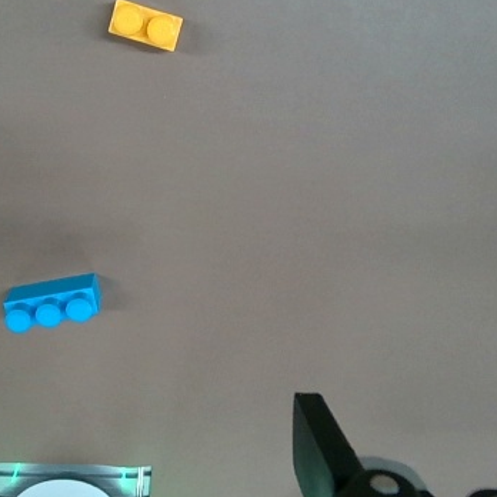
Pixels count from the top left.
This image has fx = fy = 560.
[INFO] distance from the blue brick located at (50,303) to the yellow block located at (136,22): 297 millimetres
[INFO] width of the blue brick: 47 millimetres
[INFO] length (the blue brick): 101 millimetres
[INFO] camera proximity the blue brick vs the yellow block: the yellow block
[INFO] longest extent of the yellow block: 60 millimetres
